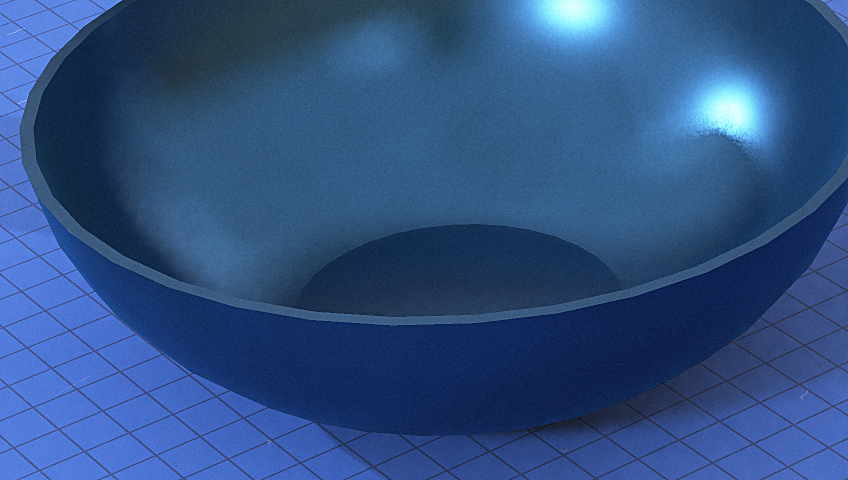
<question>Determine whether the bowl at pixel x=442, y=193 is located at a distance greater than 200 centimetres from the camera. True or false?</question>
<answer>False.</answer>
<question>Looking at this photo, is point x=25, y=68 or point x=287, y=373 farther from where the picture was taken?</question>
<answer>Point x=25, y=68.</answer>
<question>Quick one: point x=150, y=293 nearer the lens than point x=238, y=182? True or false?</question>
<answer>True.</answer>
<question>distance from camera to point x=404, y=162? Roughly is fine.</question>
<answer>81 centimetres.</answer>
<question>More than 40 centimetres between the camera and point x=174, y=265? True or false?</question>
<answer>True.</answer>
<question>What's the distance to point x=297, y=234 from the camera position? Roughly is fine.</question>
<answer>79 centimetres.</answer>
